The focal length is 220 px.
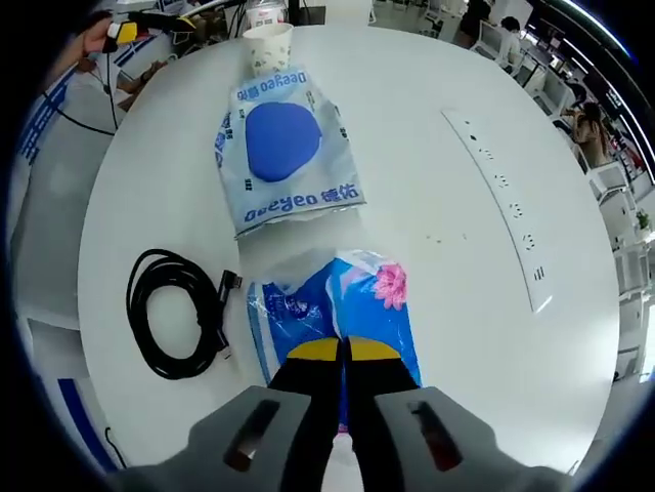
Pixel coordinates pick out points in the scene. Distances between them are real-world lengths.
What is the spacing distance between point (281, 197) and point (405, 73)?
32.2 cm

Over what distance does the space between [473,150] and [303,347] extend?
28.5 centimetres

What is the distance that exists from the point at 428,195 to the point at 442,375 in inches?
6.41

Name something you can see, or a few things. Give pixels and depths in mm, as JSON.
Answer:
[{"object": "blue-disc pouch", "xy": [281, 148], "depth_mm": 184}, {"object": "blue floral packet", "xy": [337, 308], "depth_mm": 109}, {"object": "white desk", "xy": [440, 196], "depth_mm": 191}]

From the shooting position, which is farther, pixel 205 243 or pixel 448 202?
pixel 448 202

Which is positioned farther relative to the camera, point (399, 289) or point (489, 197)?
point (489, 197)

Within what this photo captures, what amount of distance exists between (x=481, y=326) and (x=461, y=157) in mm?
188

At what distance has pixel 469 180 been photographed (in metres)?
0.203

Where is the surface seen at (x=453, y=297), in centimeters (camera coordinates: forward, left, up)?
(15.9, -9.7, -4.9)

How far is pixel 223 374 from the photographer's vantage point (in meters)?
0.124

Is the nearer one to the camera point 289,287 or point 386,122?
point 289,287

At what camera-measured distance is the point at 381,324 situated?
111 mm

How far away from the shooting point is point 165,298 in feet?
0.450

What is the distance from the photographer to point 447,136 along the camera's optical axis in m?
0.225

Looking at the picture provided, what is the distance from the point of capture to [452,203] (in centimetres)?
19.0

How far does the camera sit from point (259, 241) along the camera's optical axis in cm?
16.2

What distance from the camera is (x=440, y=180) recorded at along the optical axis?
19.8 cm

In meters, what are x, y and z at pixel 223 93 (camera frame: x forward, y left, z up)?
(0.228, 0.167, 0.211)
